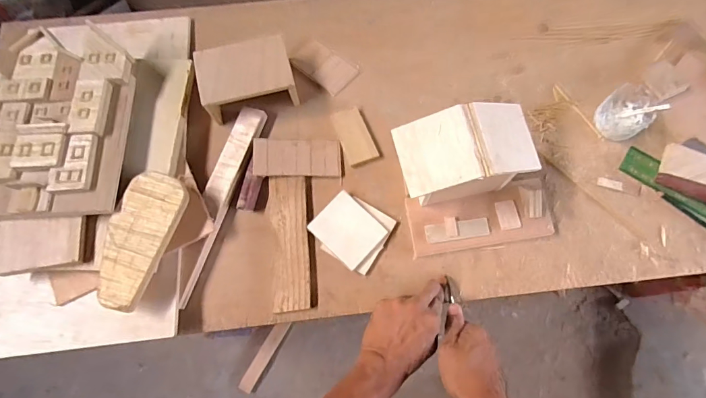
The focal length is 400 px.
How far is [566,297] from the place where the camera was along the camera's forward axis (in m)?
1.265

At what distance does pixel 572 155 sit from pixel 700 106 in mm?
199

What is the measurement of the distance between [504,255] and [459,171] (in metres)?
0.179

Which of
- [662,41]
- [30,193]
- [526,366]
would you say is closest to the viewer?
[30,193]

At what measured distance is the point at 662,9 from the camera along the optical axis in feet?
2.089

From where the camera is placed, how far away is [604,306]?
124.1cm

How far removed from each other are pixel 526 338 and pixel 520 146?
98.9 centimetres

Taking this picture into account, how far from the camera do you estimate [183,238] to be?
0.552 meters

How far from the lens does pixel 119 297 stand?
1.606 ft

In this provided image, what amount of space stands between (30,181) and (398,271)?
48.0cm

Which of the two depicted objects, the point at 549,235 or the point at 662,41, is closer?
the point at 549,235

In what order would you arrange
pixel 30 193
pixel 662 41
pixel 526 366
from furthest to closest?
pixel 526 366, pixel 662 41, pixel 30 193

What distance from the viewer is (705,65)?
0.585m

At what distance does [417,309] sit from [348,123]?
0.961 ft

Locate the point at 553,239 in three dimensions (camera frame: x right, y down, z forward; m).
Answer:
(0.285, 0.058, 0.555)

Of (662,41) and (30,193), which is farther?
(662,41)

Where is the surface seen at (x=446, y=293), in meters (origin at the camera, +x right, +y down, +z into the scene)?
(0.125, 0.125, 0.531)

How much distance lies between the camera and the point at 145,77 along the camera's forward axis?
58.8 centimetres

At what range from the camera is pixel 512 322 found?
1.251 meters

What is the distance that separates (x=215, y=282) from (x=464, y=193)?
364mm

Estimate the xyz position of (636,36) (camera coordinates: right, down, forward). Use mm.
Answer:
(458, -261, 618)

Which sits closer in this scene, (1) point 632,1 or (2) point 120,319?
(2) point 120,319

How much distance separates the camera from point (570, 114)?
0.599 meters
